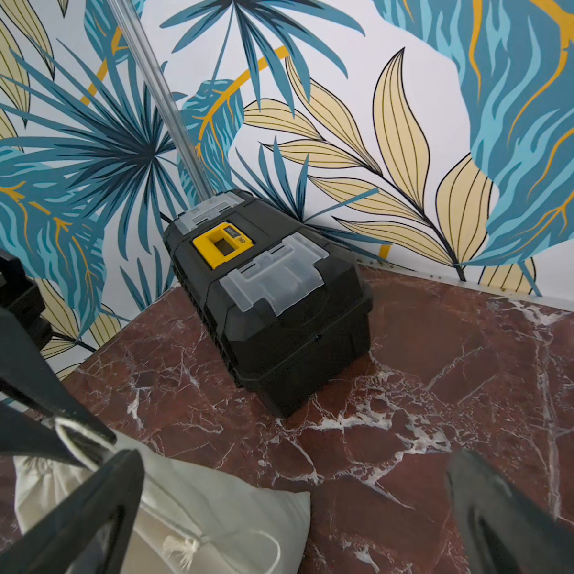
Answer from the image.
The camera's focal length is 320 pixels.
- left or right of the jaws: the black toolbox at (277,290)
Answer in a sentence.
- In this image, the black toolbox at (277,290) sits on the gripper's left.
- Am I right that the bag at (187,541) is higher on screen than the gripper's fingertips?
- No.
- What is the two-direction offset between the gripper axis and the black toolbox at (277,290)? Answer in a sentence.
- The alignment correction needed for the black toolbox at (277,290) in the gripper's frame is 22 mm to the left and 91 mm down.
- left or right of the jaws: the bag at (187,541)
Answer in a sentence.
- In this image, the bag at (187,541) sits on the gripper's left.
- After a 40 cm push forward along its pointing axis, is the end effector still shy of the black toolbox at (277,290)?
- no
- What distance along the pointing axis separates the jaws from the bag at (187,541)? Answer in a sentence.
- The approach depth from the fingertips to the bag at (187,541) is about 43 mm.
